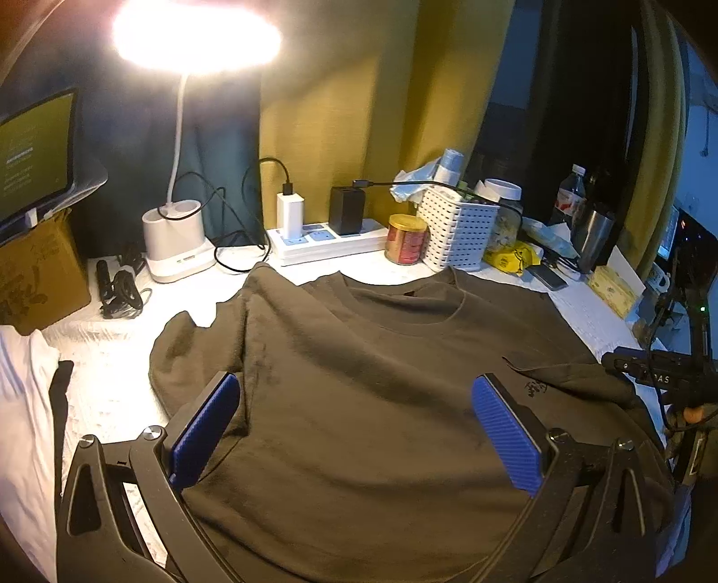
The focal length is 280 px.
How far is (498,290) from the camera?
1.213ft

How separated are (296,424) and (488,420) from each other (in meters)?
0.147

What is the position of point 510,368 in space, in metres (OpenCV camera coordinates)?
(0.166, 0.077, 0.259)

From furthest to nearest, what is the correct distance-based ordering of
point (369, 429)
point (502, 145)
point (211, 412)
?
point (502, 145)
point (369, 429)
point (211, 412)

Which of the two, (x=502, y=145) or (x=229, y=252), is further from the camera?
(x=502, y=145)

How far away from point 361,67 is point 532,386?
1.397 ft

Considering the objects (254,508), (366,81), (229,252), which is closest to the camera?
(254,508)

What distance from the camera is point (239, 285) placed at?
1.045 feet

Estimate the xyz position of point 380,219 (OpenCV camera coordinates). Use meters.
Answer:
(0.042, -0.134, 0.466)

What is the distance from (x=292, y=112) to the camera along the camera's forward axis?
0.293 metres

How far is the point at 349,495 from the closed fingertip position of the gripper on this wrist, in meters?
0.100

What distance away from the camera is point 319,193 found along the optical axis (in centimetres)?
38.8

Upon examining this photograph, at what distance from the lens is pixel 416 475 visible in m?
0.164

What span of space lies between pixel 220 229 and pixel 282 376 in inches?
10.99

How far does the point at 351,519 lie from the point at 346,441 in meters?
0.062

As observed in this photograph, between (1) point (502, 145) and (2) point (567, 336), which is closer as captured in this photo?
(2) point (567, 336)

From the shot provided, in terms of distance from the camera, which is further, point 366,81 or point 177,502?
point 366,81

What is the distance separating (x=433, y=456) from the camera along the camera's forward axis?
0.179m

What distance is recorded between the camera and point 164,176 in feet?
0.917

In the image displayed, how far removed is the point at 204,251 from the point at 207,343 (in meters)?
0.183

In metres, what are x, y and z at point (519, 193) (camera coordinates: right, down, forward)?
(0.263, -0.167, 0.366)

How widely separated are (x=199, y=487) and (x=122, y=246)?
1.223 feet

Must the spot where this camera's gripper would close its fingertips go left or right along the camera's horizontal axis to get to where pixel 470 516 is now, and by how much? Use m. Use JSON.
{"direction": "right", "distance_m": 0.082}

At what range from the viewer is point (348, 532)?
12.9 cm

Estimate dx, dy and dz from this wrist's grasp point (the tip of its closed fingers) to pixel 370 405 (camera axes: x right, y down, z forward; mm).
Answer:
(11, 53, 82)

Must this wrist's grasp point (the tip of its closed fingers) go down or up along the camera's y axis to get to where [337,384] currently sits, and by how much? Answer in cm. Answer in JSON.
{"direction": "down", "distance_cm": 3.9}

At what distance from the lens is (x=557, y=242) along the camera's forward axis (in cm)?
42.9
